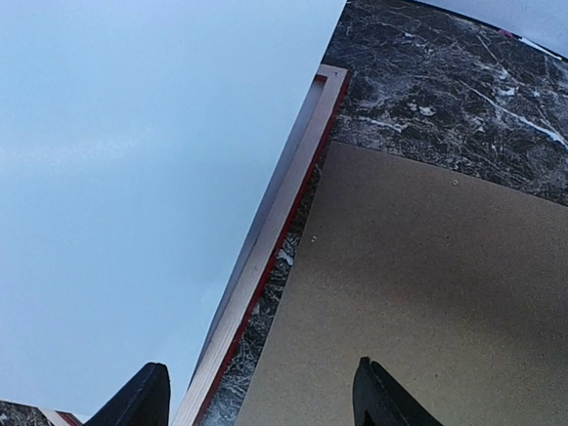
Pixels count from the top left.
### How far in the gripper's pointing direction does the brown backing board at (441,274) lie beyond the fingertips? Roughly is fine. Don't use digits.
one hundred twenty-seven millimetres

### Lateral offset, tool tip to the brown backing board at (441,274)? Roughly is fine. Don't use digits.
one hundred forty millimetres to the right

